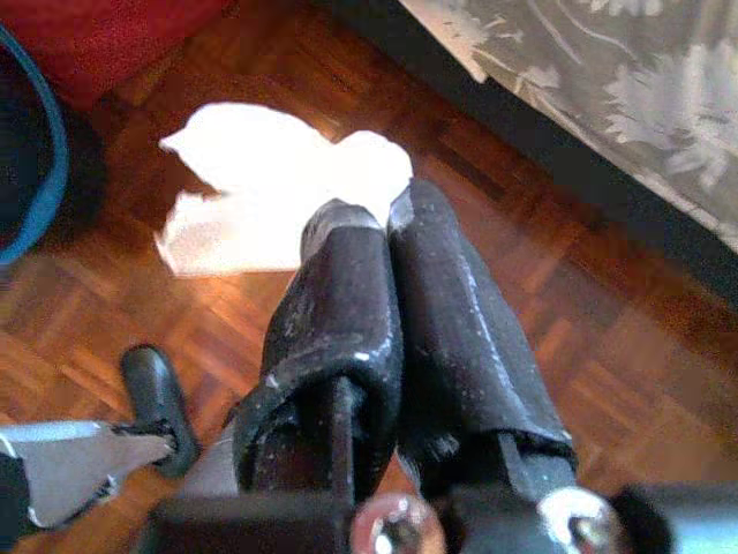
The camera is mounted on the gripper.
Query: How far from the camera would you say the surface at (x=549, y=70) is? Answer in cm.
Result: 41 cm.
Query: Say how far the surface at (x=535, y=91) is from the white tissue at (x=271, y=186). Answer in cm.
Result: 43 cm.
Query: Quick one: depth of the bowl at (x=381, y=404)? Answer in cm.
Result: I can't see the bowl here.
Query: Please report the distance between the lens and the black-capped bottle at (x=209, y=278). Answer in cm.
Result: This image doesn't seem to have a black-capped bottle in it.
